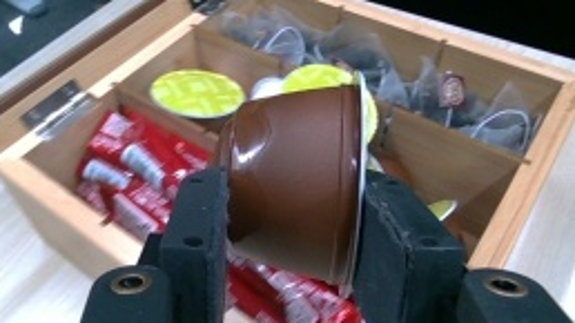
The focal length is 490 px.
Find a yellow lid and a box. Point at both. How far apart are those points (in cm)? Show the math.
Yellow lid: at (197, 92), depth ≈ 27.7 cm
Box: at (25, 121), depth ≈ 26.0 cm
Offset across the image ≈ 9.3 cm
Depth offset = 27.7 - 26.0 = 1.7 cm
Distance = sqrt(offset across the image^2 + depth offset^2) = sqrt(9.3^2 + 1.7^2) = 9.5 cm
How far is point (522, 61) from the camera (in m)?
0.272
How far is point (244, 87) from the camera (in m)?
0.317
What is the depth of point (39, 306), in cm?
27.8
